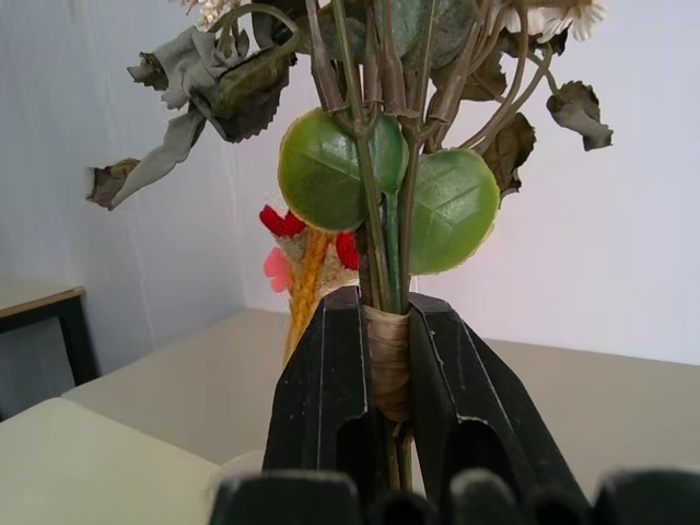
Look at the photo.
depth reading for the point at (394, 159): 3.4 inches
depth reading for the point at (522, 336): 25.5 inches
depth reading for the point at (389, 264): 3.4 inches
